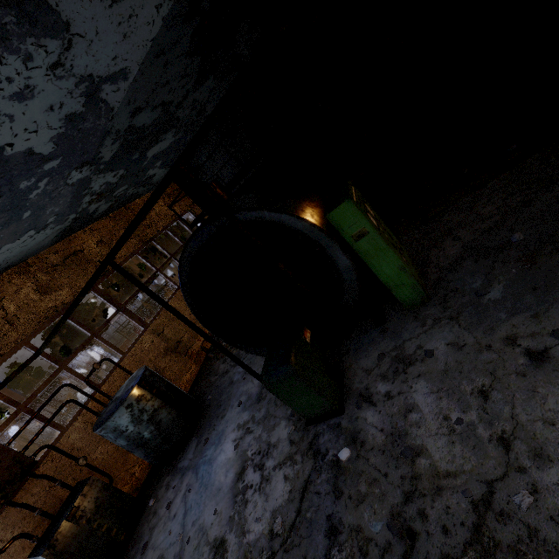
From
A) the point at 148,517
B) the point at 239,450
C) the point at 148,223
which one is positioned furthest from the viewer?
the point at 148,223

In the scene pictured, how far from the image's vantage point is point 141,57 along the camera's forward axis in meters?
5.82

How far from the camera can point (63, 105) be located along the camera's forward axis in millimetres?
5109

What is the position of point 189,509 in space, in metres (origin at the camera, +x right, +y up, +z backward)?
(-1.89, -4.81, -5.84)

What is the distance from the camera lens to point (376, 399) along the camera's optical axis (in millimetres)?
4414

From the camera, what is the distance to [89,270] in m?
10.3

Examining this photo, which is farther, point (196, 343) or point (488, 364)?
point (196, 343)

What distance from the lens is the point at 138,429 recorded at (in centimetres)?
731

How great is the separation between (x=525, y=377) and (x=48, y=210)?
417 inches

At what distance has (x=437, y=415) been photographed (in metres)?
3.61

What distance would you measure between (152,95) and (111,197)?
496 cm

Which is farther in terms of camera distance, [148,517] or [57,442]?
[57,442]

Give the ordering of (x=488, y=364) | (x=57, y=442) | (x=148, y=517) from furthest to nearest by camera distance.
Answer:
1. (x=57, y=442)
2. (x=148, y=517)
3. (x=488, y=364)

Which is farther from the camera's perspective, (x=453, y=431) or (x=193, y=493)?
(x=193, y=493)

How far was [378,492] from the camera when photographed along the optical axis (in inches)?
137

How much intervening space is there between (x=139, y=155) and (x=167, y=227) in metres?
5.07

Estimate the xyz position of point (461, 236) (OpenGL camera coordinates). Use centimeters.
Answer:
(362, 86, -556)

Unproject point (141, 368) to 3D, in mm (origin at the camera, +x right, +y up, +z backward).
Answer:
(-4187, -2699, -8508)

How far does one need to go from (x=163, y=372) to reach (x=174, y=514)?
493cm

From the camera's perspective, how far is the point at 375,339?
5.36m

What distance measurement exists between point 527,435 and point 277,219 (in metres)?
4.05

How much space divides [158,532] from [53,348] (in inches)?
1363

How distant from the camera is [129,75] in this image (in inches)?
236
